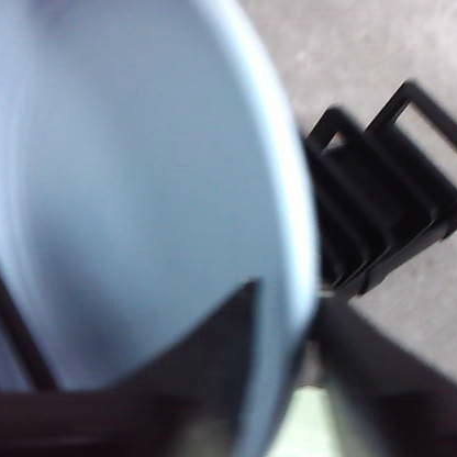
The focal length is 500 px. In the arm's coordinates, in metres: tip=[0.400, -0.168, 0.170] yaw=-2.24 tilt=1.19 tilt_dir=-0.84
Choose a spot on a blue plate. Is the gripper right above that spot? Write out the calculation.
Blue plate: at (113, 171)
Spot straight below the gripper: (284, 294)
Offset right in the image ≈ -0.055 m
Offset up in the image ≈ 0.074 m
Image right, in the arm's axes = (cos(yaw), sin(yaw)) = (cos(-2.24), sin(-2.24)) = (-0.620, -0.784)
Image up, in the arm's axes = (-sin(yaw), cos(yaw)) = (0.784, -0.620)
Move = offset right × image right + offset up × image up = -0.055 × (-0.620, -0.784) + 0.074 × (0.784, -0.620) = (0.092, -0.003) m
Target = tip + move = (0.400, -0.168) + (0.092, -0.003) = (0.492, -0.171) m
Length of the move = √(0.092² + (-0.003)²) = 0.092 m
Lined up (within 0.02 m)? 0.092 ≥ 0.02, so no
